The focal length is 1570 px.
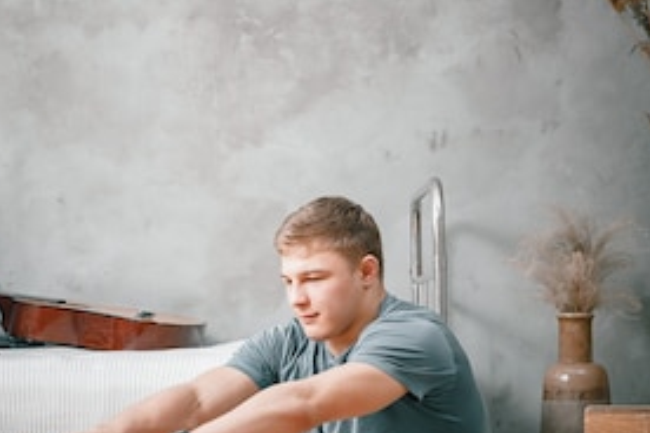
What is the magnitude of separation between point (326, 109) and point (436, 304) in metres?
0.76

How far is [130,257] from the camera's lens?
4.37 m

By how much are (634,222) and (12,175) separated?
1.74 m

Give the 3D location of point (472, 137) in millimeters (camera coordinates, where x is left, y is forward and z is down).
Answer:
(-412, 4421, -221)

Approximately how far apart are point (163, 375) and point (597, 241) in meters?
1.28

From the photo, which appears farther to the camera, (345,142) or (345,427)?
(345,142)

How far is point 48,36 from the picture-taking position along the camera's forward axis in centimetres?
440

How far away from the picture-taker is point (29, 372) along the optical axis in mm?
3532

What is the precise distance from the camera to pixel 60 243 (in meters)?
4.35

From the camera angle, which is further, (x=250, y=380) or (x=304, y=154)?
(x=304, y=154)

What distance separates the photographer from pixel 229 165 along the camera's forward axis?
4.40 m

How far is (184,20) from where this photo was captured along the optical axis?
442cm

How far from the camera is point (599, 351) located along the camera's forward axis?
4.39 meters

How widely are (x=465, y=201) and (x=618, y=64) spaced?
58cm

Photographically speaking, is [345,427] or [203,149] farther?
[203,149]

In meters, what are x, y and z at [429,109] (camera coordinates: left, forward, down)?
(-0.29, 4.42, -0.30)

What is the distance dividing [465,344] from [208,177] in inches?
33.7

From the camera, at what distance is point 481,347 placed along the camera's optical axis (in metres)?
4.40

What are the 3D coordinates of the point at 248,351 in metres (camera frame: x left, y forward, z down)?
(0.14, 2.95, 0.26)

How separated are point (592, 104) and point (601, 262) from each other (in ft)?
1.67

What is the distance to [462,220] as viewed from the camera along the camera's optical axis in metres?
4.40
